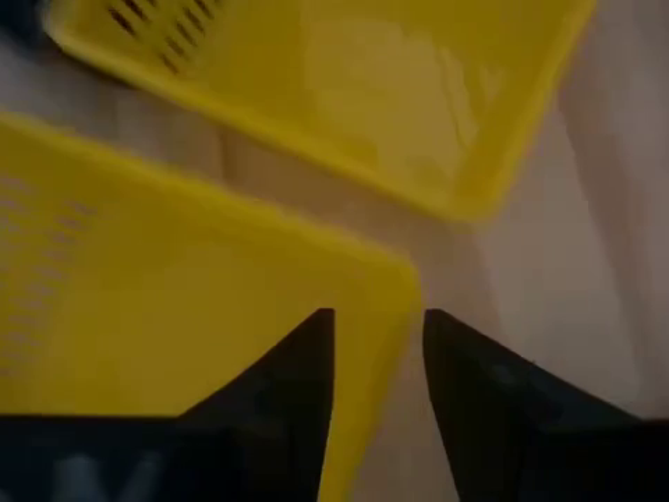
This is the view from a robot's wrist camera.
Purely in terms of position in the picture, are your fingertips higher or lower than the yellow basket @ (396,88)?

lower

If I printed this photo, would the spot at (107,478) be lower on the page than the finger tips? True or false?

true

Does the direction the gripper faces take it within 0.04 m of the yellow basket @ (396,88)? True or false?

false

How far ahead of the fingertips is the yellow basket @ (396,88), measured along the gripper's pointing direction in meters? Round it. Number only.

0.10

